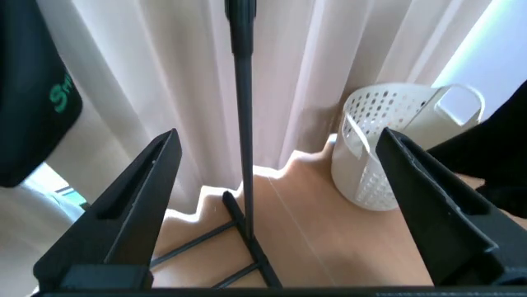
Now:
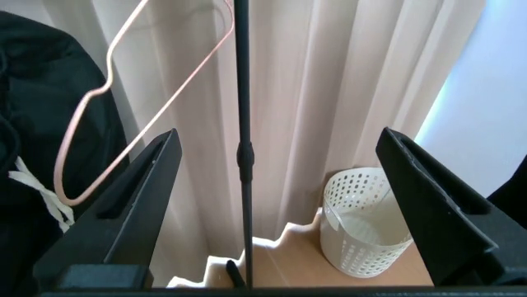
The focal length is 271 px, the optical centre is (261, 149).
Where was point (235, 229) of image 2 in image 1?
[231, 158]
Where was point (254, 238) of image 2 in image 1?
[255, 168]
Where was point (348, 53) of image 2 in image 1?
out of view
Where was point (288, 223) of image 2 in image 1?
[294, 152]
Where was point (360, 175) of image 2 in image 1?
[385, 93]
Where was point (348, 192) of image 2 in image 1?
[368, 115]
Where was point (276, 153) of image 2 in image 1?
[284, 48]
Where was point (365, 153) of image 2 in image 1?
[395, 64]
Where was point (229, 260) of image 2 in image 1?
[225, 191]
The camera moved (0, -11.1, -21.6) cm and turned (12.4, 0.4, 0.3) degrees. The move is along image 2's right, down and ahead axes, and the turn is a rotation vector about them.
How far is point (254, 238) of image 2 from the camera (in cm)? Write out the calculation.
Match in image 1: (255, 168)
Lens distortion: small
Without the rotation = (255, 168) rotated by (-12.4, -0.4, -0.3) degrees = (253, 229)
Disparity in y = 229 - 238 = -9 px, too small to triangulate
Depth ≈ 128.0 cm
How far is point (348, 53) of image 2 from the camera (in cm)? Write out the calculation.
Match in image 1: out of view, so can't triangulate
Depth ≈ 76.8 cm
